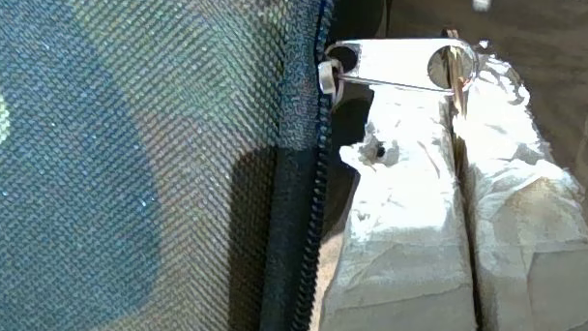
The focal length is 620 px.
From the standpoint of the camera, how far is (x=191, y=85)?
0.396 ft

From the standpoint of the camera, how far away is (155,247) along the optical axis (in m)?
0.139

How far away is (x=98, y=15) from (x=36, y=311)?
73 millimetres

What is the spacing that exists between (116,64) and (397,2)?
0.182m

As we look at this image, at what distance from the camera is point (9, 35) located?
126mm

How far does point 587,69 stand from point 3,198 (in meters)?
0.236

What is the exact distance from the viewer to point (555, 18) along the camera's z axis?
0.263 m

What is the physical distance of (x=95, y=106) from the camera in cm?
12.9

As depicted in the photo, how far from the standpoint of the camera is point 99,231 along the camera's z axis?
141 millimetres

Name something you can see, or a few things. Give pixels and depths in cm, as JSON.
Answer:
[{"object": "bag", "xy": [46, 76], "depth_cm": 12.8}]

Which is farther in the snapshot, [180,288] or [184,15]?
[180,288]

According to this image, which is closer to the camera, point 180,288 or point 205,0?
point 205,0

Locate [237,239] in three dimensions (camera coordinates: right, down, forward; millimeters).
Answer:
(-11, 15, 133)

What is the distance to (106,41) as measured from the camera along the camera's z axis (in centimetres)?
12.2

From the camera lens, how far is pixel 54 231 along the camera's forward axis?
0.143 meters

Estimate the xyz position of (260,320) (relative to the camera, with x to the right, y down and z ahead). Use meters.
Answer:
(-0.007, 0.034, 0.144)
